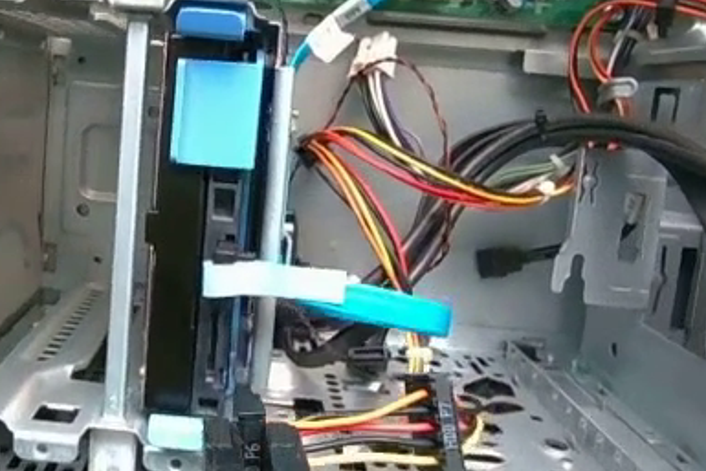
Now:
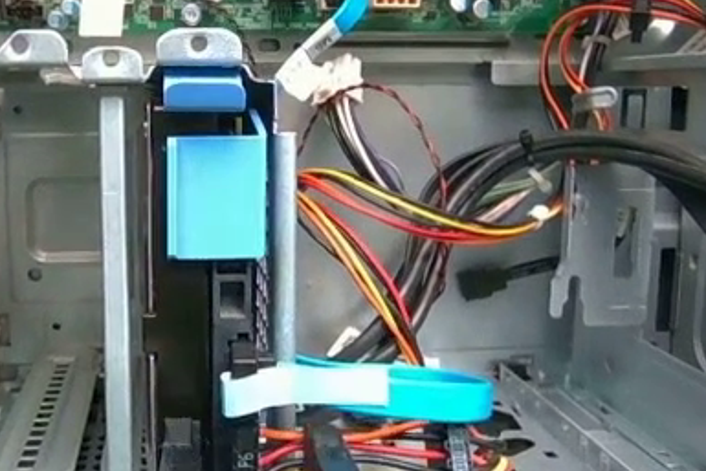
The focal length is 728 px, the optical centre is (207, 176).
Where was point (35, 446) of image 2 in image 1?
[60, 342]
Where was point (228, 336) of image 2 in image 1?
[217, 236]
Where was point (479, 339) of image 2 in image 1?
[492, 318]
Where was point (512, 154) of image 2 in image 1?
[527, 132]
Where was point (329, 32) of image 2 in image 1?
[358, 2]
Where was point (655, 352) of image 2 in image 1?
[656, 338]
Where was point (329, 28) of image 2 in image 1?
out of view
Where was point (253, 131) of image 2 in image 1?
[254, 61]
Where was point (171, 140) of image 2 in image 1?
[181, 61]
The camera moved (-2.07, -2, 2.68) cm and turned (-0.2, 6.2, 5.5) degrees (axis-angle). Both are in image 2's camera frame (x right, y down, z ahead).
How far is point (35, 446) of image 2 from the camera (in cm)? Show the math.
Same point in image 1: (60, 342)
Lens distortion: small
Corrected for the turn = (60, 342) rotated by (0.2, -6.2, -5.5) degrees = (-7, 361)
Shift in y = 361 - 446 = -85 px
Pixels from centre = 361 - 176 = 185 px
Depth = (focal length * move down - pixels from centre * move ahead) / shift = (728 * (-2) - 185 * 2.68) / (-85) = (-1456 - 495.8) / (-85) = -1951.8 / (-85) = 23.0 cm
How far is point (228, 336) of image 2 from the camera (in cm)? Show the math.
Same point in image 1: (217, 236)
Lens distortion: small
Corrected for the turn = (217, 236) rotated by (0.2, -6.2, -5.5) degrees = (144, 236)
Shift in y = 236 - 336 = -100 px
Pixels from centre = 236 - 176 = 60 px
Depth = (focal length * move down - pixels from centre * move ahead) / shift = (728 * (-2) - 60 * 2.68) / (-100) = (-1456 - 160.8) / (-100) = -1616.8 / (-100) = 16.2 cm
